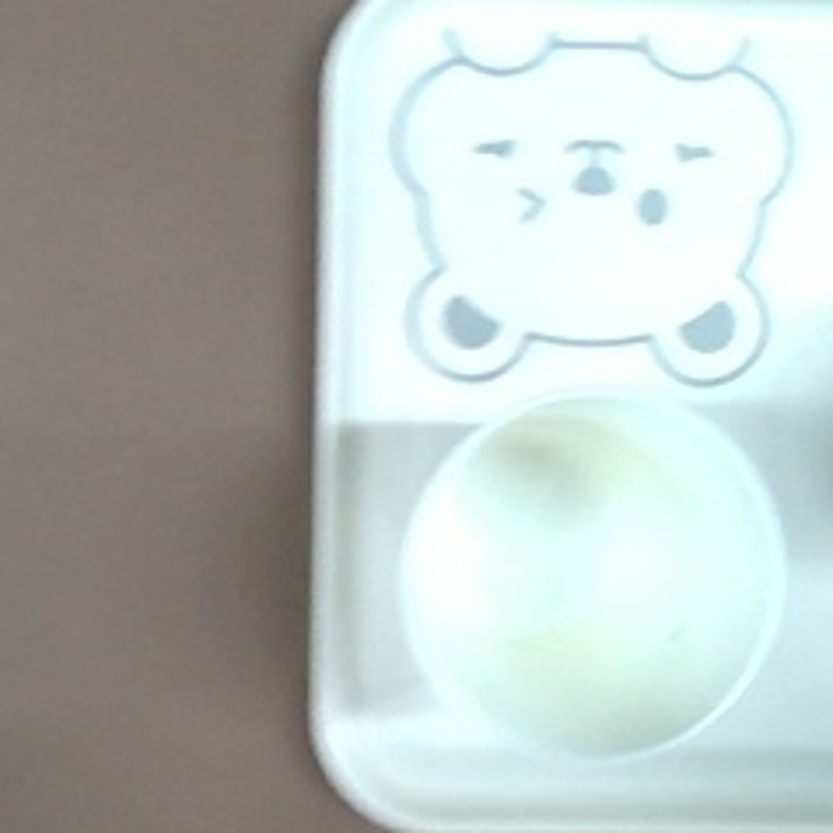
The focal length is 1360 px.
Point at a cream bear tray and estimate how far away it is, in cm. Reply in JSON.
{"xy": [761, 197], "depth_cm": 35.1}
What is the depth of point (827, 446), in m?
0.36
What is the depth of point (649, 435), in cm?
35.4
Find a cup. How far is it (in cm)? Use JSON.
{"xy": [589, 554], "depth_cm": 35.6}
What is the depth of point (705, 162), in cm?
35.0
